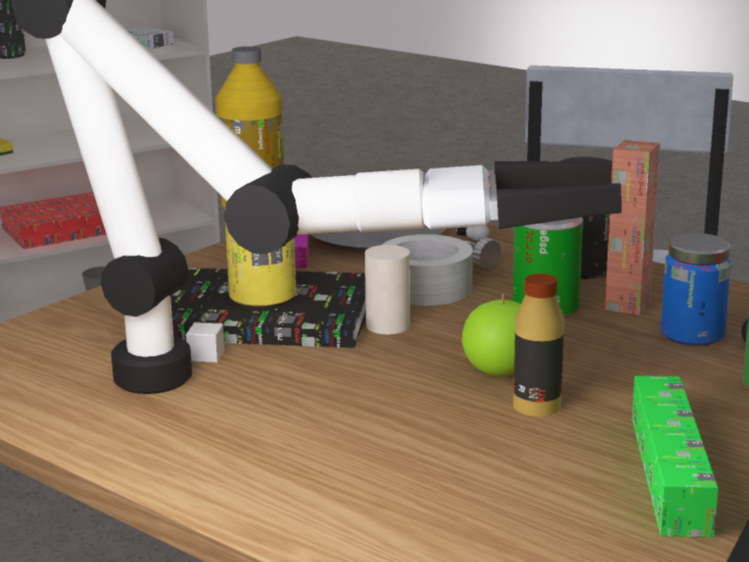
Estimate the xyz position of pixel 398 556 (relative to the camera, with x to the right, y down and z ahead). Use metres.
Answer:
(0.018, 0.213, 1.045)

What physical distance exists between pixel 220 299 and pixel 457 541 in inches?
20.79

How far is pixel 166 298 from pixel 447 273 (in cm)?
35.4

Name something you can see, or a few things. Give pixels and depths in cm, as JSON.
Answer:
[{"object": "cylinder", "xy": [388, 288], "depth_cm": 143.6}]

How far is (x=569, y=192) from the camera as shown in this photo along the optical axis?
1.066m

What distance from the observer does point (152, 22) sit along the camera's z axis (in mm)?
3302

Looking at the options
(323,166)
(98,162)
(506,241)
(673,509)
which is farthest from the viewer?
(323,166)

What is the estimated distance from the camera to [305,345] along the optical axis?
1427 mm

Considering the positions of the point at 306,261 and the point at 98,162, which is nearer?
the point at 98,162

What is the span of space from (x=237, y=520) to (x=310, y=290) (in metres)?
0.460

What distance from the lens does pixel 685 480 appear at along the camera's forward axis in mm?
1058

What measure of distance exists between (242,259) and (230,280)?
37 mm

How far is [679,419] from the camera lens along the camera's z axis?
1.157m

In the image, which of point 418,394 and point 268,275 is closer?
point 418,394

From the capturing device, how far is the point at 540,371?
125.0 cm

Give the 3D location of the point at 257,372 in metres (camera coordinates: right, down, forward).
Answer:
(-0.119, 0.092, 1.367)

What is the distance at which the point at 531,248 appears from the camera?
57.47 inches

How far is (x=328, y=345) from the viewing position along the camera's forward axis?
4.671ft
